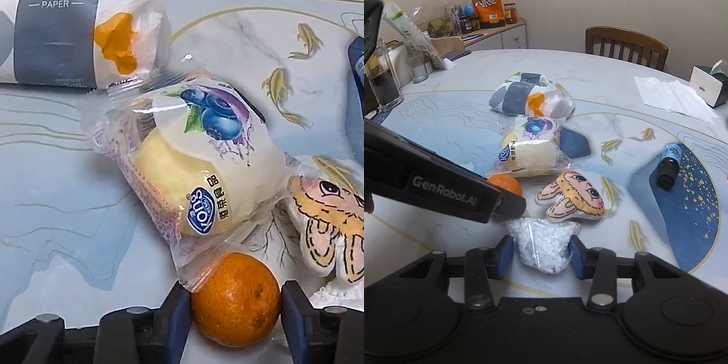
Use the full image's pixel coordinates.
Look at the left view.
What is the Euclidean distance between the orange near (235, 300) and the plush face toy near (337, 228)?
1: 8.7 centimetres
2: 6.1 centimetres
2
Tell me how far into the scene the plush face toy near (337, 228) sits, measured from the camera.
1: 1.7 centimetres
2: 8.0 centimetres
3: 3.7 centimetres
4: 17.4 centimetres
4
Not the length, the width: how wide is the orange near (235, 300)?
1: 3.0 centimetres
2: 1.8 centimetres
1
